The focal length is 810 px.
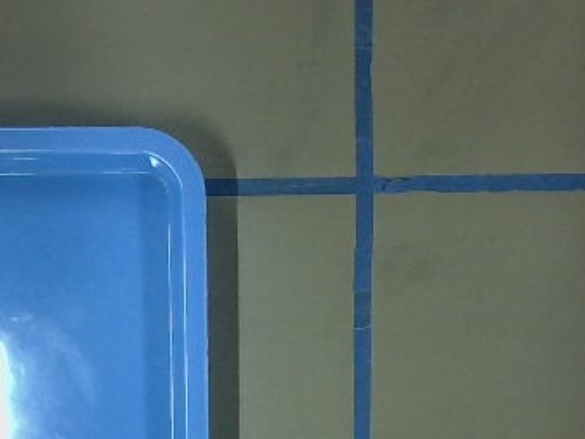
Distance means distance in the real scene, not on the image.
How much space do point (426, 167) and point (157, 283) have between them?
172mm

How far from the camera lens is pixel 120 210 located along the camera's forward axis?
477 millimetres

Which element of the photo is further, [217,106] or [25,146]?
[217,106]

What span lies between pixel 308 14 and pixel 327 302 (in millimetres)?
165

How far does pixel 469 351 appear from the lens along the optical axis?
479 millimetres

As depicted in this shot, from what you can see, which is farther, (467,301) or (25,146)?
(467,301)

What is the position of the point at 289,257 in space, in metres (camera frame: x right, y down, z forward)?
(-0.002, 0.023, 0.478)

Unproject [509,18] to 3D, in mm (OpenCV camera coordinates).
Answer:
(121, -112, 468)

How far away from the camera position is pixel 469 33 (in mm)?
469

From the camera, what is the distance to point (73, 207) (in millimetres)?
478

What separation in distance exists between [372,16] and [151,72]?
12.9 cm

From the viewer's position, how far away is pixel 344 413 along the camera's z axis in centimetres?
48.2

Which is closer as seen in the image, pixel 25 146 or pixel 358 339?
pixel 25 146

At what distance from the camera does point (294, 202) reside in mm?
476

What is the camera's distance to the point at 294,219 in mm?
476

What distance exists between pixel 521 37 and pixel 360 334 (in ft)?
0.629

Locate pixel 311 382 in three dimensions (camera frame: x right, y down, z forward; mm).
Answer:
(12, 98, 482)

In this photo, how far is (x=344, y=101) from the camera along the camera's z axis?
47.2cm

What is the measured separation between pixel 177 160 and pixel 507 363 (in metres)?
0.227

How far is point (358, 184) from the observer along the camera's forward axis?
474mm

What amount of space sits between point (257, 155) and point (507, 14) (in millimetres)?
160
